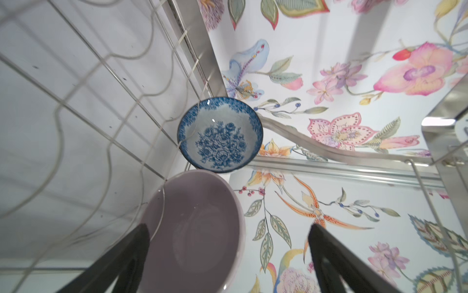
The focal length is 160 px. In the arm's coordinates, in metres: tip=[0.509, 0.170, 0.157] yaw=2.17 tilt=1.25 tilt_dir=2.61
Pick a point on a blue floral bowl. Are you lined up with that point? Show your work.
Blue floral bowl: at (220, 137)
Where the gripper would land if lowered straight down: (73, 197)
Offset right in the image ~ 0.166 m
Offset up in the image ~ 0.044 m
Image right, in the arm's axes = (cos(yaw), sin(yaw)) = (cos(2.17), sin(2.17)) = (-0.564, 0.826)
Image up, in the arm's axes = (-sin(yaw), cos(yaw)) = (-0.826, -0.564)
Move = offset right * image right + offset up * image up = 0.166 * (-0.564, 0.826) + 0.044 * (-0.826, -0.564) = (-0.130, 0.112) m
Target = tip + move = (0.509, 0.170) + (-0.130, 0.112) = (0.379, 0.282) m
Length of the move = sqrt((-0.130)**2 + 0.112**2) = 0.172 m
Lined up (within 0.02 m)? 0.172 >= 0.02, so no
